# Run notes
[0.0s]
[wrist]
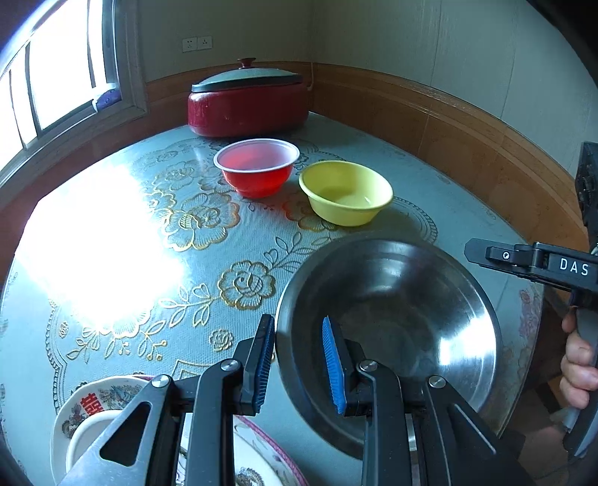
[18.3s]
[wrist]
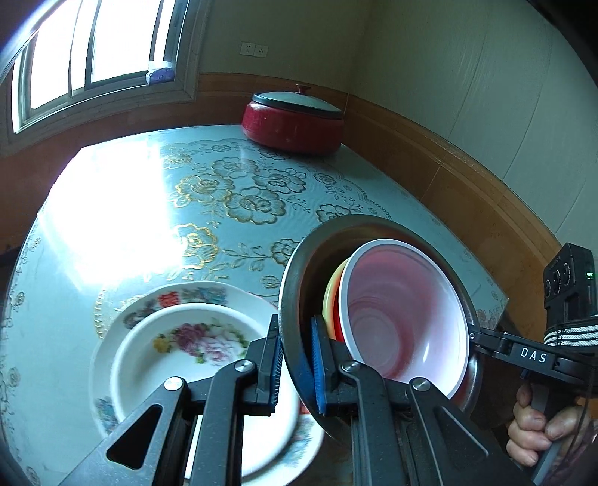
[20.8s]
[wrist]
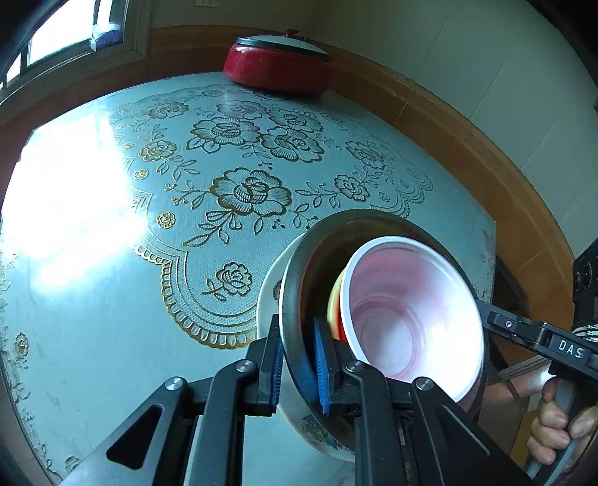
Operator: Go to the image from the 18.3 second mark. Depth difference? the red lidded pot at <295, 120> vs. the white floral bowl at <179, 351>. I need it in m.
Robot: The red lidded pot at <295, 120> is farther by 0.354 meters.
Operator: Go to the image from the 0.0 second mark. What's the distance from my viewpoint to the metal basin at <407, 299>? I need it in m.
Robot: That's 0.196 meters.
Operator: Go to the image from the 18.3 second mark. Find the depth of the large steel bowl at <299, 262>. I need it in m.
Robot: Estimated at 0.127 meters.
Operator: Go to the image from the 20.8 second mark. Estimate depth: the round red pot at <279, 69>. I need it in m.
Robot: Around 0.428 meters.
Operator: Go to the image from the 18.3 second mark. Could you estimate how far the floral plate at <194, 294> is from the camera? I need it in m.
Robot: The camera is 0.203 meters from the floral plate at <194, 294>.
